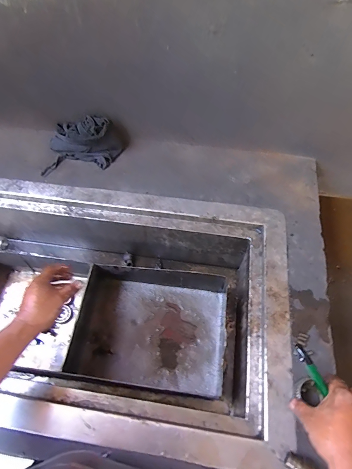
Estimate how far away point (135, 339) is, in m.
0.692
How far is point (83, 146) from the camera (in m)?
0.753
